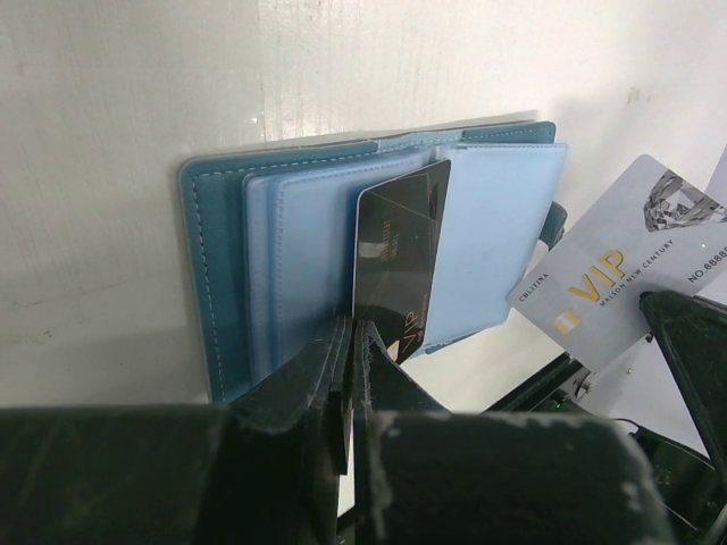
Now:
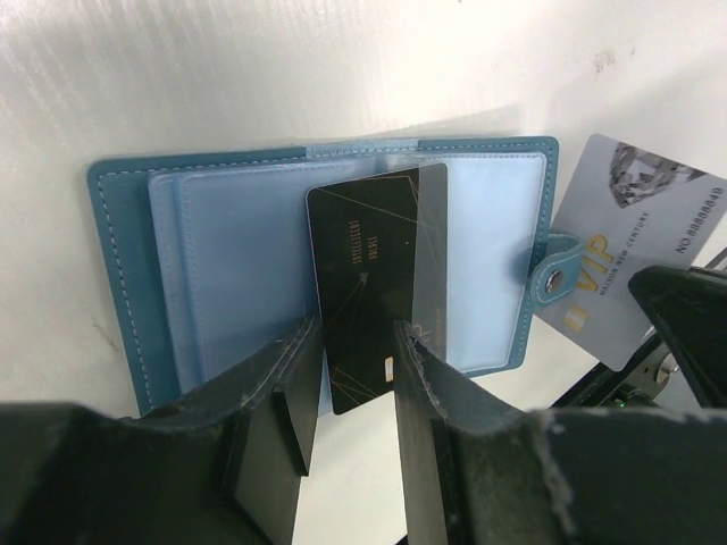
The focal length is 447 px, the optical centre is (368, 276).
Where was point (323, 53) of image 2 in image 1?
out of view
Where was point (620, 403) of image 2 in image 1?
[555, 404]
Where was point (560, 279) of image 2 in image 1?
moved
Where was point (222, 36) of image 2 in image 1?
out of view
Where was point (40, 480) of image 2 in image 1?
on the gripper
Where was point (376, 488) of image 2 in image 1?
hidden
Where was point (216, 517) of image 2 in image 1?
on the gripper
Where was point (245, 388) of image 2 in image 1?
on the gripper
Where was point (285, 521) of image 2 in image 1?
on the gripper
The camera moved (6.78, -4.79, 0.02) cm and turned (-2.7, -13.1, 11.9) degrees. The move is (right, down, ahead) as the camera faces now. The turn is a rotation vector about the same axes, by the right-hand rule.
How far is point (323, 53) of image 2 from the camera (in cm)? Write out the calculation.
Same point in image 1: out of view, so can't triangulate
Depth ≈ 13.2 cm
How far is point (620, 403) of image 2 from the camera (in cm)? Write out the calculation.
Same point in image 1: (555, 404)
Lens distortion: small
With the camera's turn undone = (555, 404) rotated by (2.7, 13.1, -11.9) degrees = (711, 340)
Disparity in x = 711 - 620 = 91 px
Pixels from centre = 711 - 368 = 343 px
Depth = (focal length * move right - pixels from centre * move ahead) / disparity = (447 * 6.78 - 343 * 0.02) / 91 = (3030.66 - 6.86) / 91 = 3023.8 / 91 = 33.2 cm
